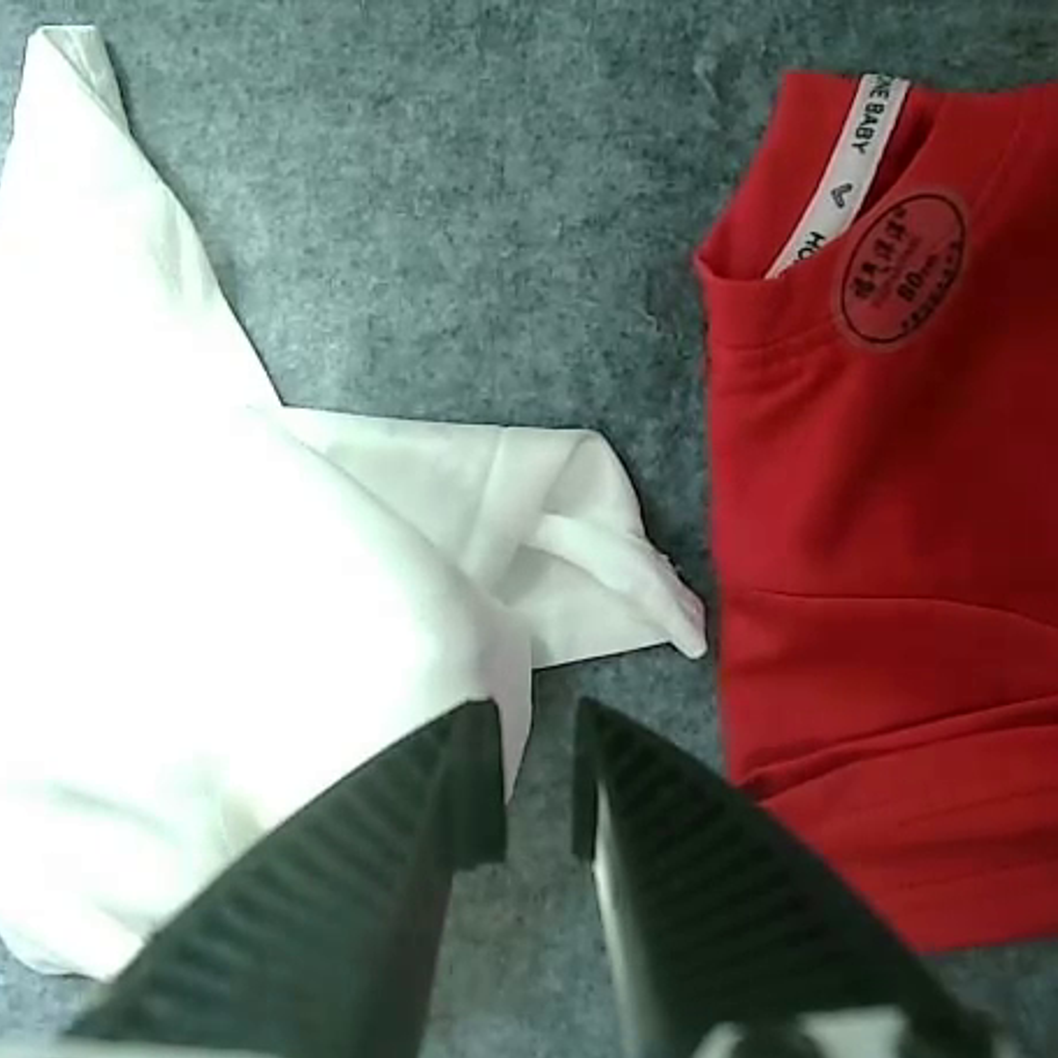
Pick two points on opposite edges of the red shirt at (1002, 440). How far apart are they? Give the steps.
Physical size ≈ 19.3 cm
Endpoints: (1002, 93), (1002, 938)
Apparent size = 938 - 93 = 845 px
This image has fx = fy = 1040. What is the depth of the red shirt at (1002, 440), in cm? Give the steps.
Depth = focal length × physical size / apparent size = 1040 × 19.3 / 845 = 23.8 cm
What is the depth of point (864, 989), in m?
0.083
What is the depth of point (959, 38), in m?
0.244
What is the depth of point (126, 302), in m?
0.247
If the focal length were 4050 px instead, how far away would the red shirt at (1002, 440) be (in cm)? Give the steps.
Depth = focal length × physical size / apparent size = 4050 × 19.3 / 845 = 92.5 cm
